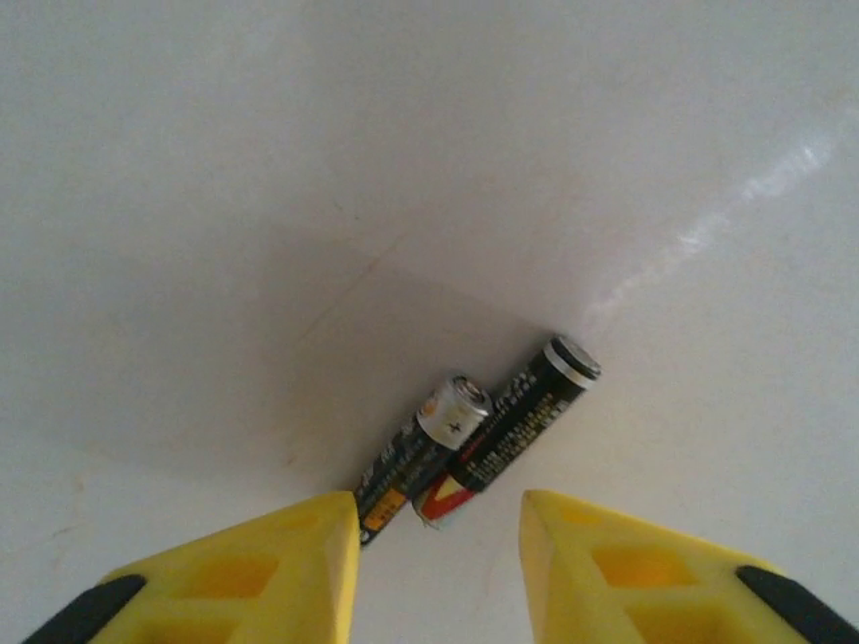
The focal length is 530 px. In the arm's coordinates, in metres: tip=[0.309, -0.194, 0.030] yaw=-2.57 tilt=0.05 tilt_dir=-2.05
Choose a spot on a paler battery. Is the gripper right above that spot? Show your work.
Paler battery: at (436, 430)
Where the gripper would land: (438, 507)
Offset right in the picture ≈ 0.000 m
Offset up in the picture ≈ 0.017 m
Picture right, in the arm's axes = (cos(yaw), sin(yaw)) = (cos(-2.57), sin(-2.57)) = (-0.841, -0.541)
Picture up, in the arm's axes = (-sin(yaw), cos(yaw)) = (0.541, -0.841)
Move = offset right × picture right + offset up × picture up = 0.000 × (-0.841, -0.541) + 0.017 × (0.541, -0.841) = (0.009, -0.014) m
New position = tip + move = (0.309, -0.194) + (0.009, -0.014) = (0.318, -0.208) m
Length of the move = √(0.009² + (-0.014)²) = 0.017 m
Lined up (within 0.02 m)? 0.017 < 0.02, so yes
